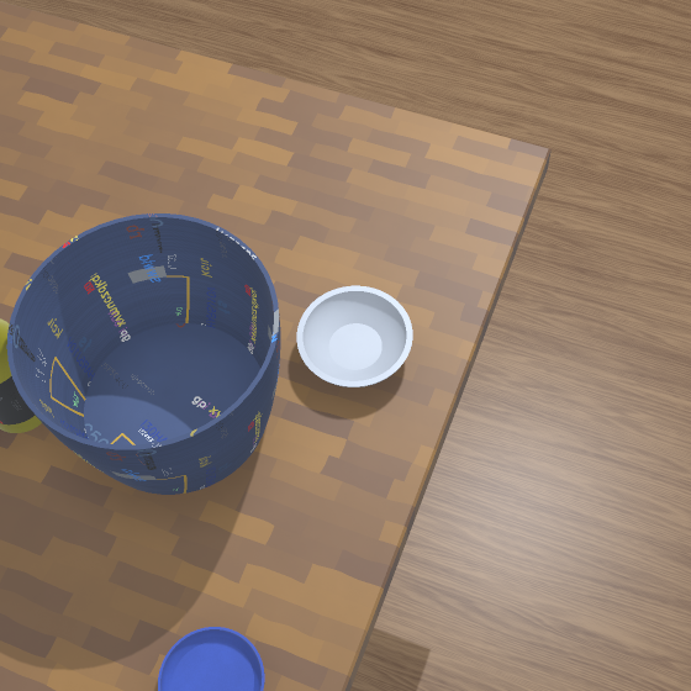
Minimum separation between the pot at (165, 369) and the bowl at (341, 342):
0.9 inches
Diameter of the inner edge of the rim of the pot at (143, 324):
6.7 inches
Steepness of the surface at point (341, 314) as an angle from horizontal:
36°
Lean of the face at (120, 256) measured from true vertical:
6°
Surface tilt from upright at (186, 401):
90°
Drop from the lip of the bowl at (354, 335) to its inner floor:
0.7 inches
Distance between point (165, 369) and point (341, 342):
5.2 inches
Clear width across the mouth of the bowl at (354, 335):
3.0 inches
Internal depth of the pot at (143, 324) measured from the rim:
4.5 inches
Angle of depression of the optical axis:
61°
